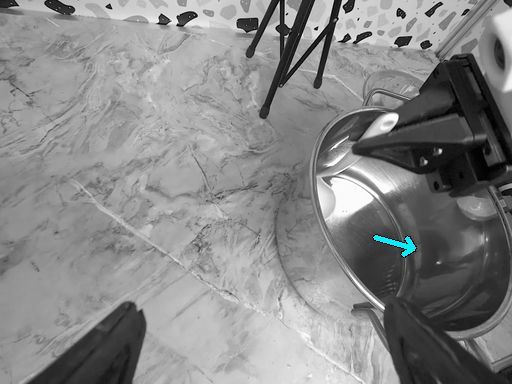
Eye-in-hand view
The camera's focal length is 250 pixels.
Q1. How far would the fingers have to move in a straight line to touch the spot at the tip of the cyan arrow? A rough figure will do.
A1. ~0.43 m

